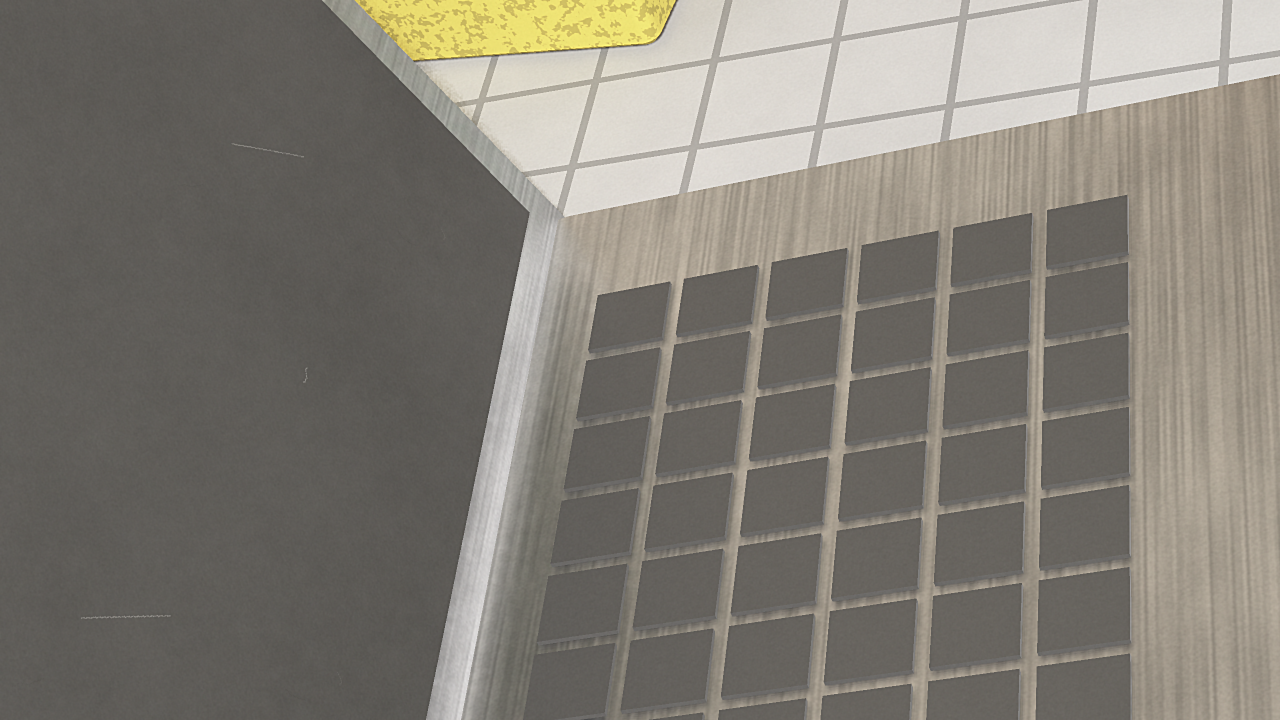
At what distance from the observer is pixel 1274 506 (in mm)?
499

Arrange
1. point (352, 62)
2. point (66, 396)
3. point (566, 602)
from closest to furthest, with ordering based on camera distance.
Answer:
1. point (66, 396)
2. point (566, 602)
3. point (352, 62)

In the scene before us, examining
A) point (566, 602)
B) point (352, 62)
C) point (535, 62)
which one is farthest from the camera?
point (535, 62)

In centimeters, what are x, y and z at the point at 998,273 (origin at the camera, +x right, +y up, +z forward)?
(6.9, 1.7, 56.3)

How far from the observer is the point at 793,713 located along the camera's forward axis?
19.81 inches

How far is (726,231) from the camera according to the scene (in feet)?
1.976

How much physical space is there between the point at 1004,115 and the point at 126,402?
0.707 ft

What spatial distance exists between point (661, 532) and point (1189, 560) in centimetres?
10.2

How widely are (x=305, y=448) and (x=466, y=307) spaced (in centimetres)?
7.0

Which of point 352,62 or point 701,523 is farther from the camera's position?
point 352,62

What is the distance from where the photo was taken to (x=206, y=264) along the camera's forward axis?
519 millimetres

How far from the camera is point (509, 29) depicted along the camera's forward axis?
68.8 centimetres

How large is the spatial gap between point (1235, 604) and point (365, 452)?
0.160m

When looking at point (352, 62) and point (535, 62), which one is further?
point (535, 62)

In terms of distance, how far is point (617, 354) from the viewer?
58.7cm

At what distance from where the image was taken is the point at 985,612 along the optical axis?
50.4 cm

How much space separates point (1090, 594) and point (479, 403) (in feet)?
0.446

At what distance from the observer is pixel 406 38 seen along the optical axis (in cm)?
70.1

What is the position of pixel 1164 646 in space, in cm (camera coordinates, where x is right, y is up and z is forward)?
(8.8, -4.8, 48.6)

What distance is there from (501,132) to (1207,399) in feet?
0.698

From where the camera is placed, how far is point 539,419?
58.2cm

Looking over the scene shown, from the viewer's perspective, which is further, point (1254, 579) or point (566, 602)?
point (566, 602)

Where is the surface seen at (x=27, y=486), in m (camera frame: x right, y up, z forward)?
(-0.097, -0.020, 0.461)
